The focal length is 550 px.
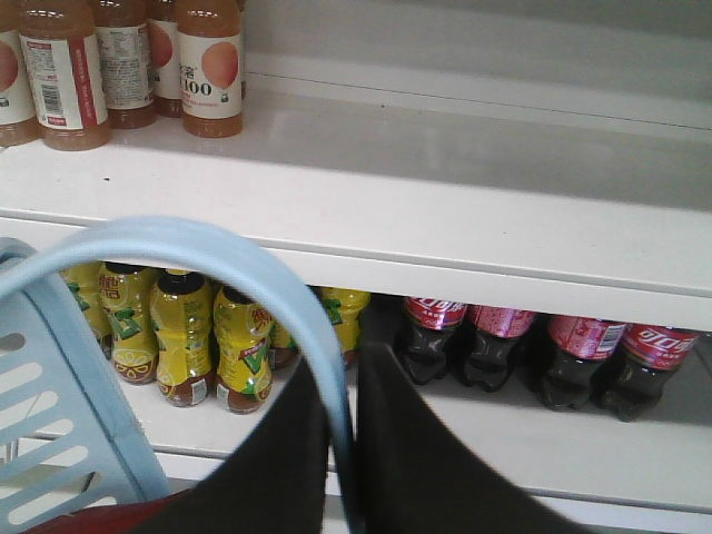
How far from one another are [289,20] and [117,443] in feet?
2.05

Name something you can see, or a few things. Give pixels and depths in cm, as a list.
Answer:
- basket (45, 413): 17.6 cm

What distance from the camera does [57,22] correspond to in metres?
0.48

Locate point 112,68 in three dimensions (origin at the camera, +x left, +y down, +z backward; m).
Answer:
(0.236, -0.179, -0.561)

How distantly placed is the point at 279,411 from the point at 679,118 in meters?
0.80

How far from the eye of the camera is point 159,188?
49.6 cm

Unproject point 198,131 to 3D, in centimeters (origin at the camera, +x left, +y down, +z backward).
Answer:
(15.9, -12.2, -60.1)

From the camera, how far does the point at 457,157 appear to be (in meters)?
0.63

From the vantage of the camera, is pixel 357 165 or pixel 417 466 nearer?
pixel 417 466

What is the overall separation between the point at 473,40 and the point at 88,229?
2.209 feet

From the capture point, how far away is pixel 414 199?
53.2 cm

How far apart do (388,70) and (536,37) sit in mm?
186

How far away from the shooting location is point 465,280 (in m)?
0.44

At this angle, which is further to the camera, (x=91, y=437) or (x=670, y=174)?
(x=670, y=174)

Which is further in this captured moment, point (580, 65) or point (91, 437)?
point (580, 65)

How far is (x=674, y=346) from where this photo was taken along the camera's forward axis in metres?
0.62

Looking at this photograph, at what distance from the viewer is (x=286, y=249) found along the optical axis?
1.445ft

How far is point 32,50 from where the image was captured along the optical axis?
48.7 centimetres
